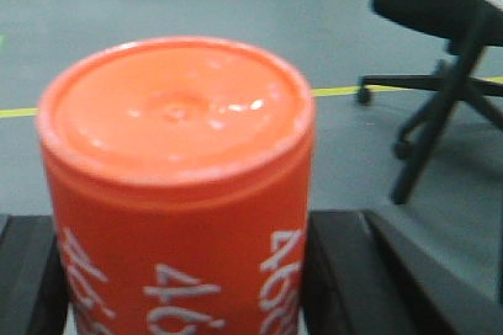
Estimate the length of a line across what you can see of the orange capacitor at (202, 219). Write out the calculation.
Physical span ≈ 3.8 cm
Opposite edges: (54, 219), (307, 219)
Span in the image = 307 - 54 = 253 px
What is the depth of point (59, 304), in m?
0.098
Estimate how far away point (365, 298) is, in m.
0.086
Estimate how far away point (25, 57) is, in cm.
257.1
